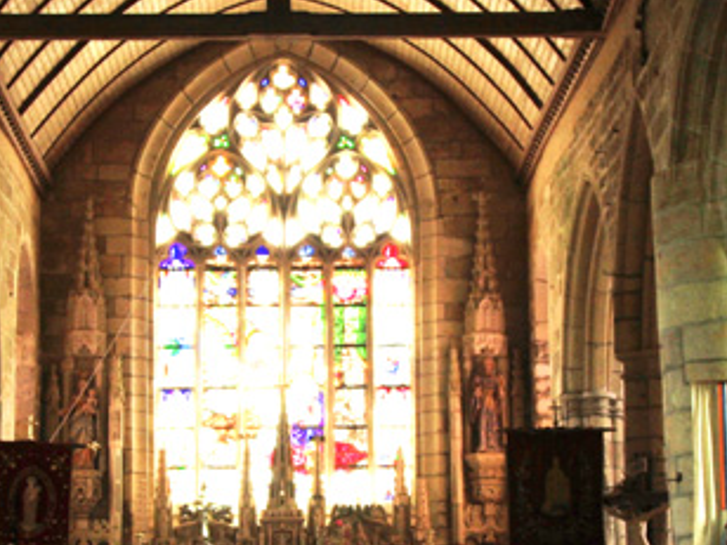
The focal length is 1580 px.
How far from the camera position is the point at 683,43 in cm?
1123

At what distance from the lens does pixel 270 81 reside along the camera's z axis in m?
19.8

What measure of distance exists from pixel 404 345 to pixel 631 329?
5.69 meters

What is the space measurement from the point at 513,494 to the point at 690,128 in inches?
178

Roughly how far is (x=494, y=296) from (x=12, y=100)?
5941 millimetres

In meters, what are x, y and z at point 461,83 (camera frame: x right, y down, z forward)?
(1.15, -2.21, 18.78)

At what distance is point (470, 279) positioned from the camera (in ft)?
61.5

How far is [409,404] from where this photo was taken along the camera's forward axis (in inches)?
748

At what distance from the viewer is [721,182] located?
36.9ft

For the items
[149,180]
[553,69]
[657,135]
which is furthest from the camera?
[149,180]

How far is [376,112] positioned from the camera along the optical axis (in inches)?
766

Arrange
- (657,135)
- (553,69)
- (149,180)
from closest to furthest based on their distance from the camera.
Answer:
(657,135) → (553,69) → (149,180)

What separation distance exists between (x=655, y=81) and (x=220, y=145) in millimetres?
8621

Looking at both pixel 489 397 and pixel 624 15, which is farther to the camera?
pixel 489 397

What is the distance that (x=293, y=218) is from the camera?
64.4ft

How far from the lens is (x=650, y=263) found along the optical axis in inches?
546

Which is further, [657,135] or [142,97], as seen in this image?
[142,97]

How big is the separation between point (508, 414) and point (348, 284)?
9.00ft

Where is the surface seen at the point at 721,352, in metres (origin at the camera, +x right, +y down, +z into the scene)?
(2.44, 0.55, 10.84)

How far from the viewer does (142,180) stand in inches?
749

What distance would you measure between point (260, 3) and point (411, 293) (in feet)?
13.2

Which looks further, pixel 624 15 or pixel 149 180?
pixel 149 180

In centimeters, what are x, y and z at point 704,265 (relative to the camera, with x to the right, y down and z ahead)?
(237, -5, 1108)
